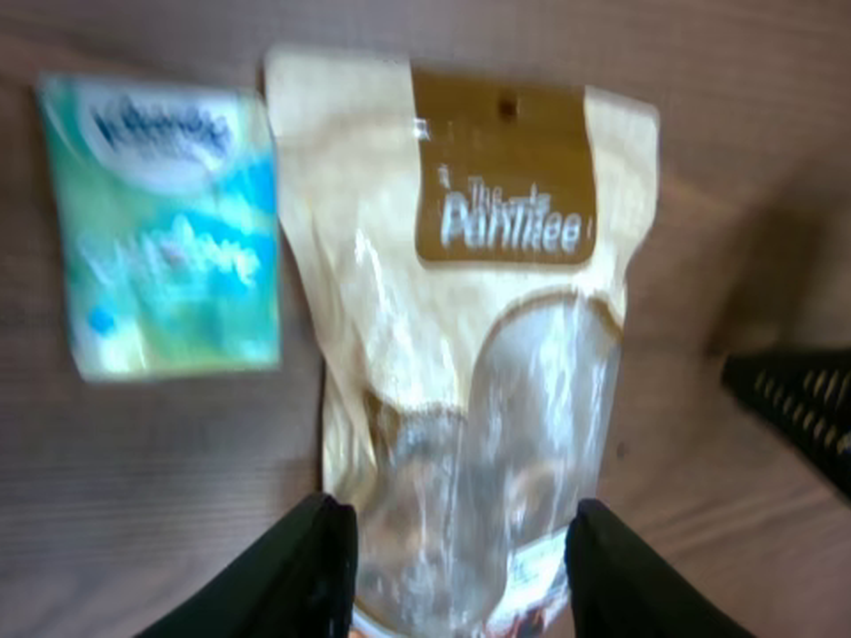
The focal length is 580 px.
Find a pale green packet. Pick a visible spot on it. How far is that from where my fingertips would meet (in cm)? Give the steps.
Where the fingertips would meet: at (450, 524), depth ≈ 9.5 cm
Pale green packet: at (160, 147), depth ≈ 14.1 cm
Forward = object depth − fingertip depth = 14.1 − 9.5 = 4.6 cm
Right of the fingertips ≈ -7.2 cm
Down from the fingertips ≈ -7.6 cm
Total distance = √(forward² + right² + down²) = √(4.6² + (-7.2)² + (-7.6)²) = 11.4 cm
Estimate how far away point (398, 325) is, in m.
0.177
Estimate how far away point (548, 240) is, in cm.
19.8
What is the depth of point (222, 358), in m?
0.159
